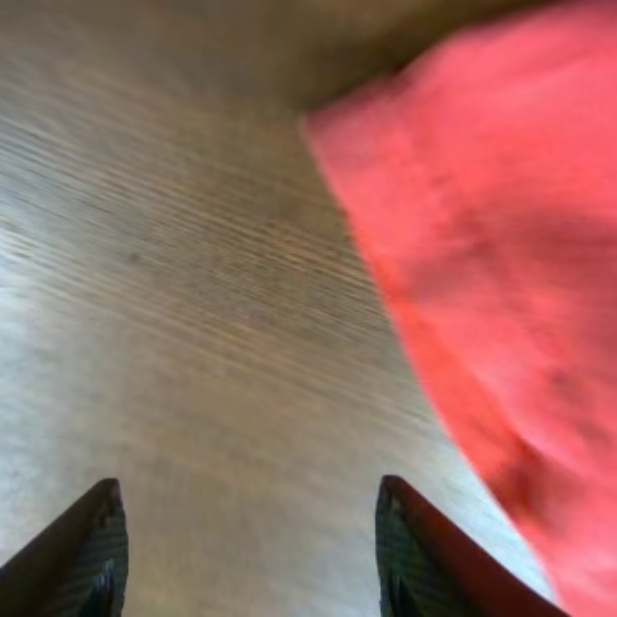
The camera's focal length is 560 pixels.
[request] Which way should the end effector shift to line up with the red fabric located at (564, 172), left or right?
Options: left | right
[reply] right
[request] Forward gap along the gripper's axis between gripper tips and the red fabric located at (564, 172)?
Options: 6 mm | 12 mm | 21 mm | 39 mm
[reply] 39 mm
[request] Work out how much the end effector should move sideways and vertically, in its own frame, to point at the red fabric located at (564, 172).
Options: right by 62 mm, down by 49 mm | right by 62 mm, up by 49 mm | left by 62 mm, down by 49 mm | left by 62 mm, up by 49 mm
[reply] right by 62 mm, up by 49 mm
